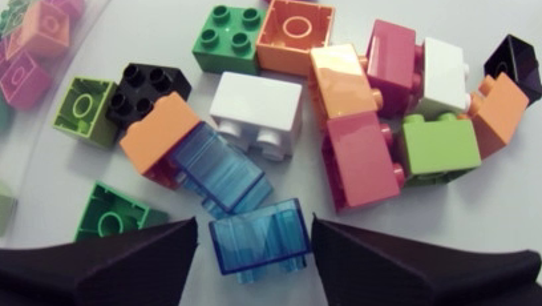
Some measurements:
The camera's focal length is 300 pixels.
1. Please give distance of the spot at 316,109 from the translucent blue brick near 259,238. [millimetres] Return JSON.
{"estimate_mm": 64}
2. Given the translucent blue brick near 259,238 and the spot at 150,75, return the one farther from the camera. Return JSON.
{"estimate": "spot at 150,75"}
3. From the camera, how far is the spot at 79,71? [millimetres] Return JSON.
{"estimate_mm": 167}
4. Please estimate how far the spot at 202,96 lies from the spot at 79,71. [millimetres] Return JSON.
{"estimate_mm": 98}
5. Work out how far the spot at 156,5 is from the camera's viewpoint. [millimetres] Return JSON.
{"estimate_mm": 176}
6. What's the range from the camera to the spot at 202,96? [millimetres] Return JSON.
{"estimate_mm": 150}
